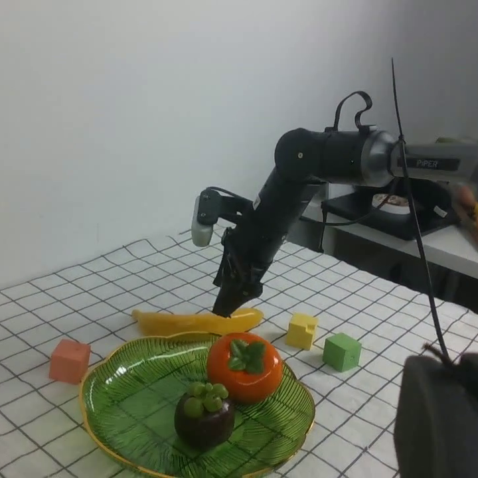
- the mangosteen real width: 61 mm
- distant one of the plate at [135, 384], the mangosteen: the plate
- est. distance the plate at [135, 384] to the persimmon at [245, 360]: 134 mm
